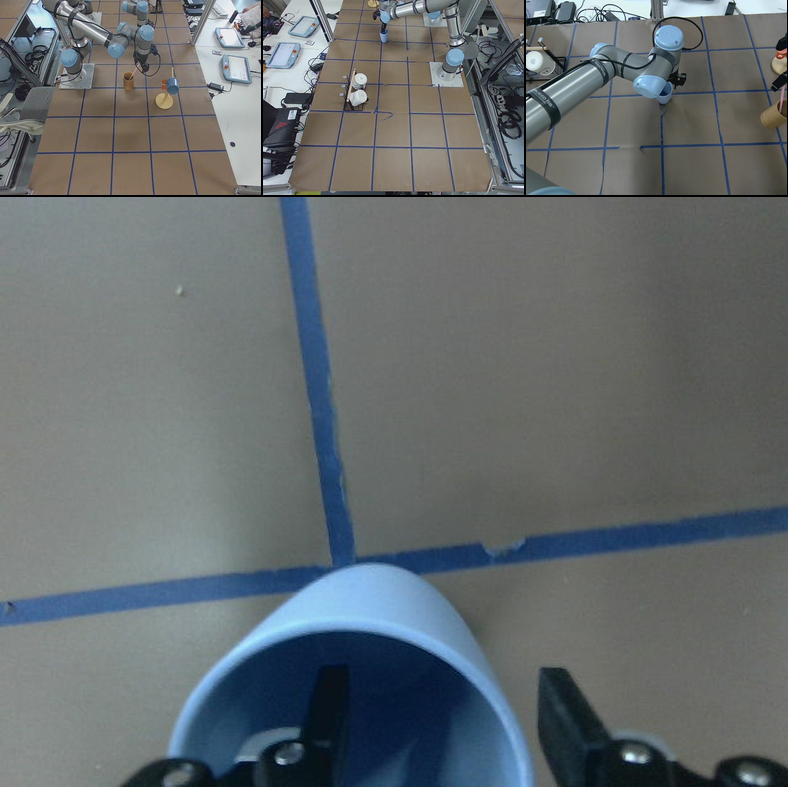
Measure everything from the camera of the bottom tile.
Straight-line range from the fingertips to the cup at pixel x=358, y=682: 7.3 centimetres.
